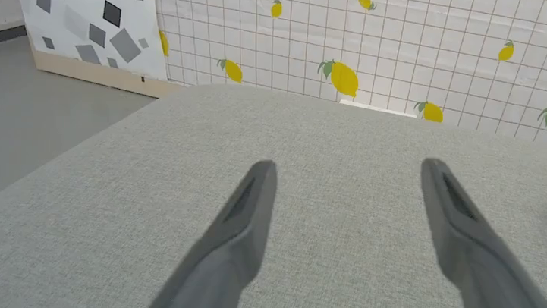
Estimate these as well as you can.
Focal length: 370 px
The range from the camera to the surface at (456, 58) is 845 mm.
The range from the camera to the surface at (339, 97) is 1017 mm.
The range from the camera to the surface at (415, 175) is 341 mm.
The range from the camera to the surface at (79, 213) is 313 mm.
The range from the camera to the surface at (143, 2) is 1116 mm.
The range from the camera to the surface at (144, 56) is 1214 mm.
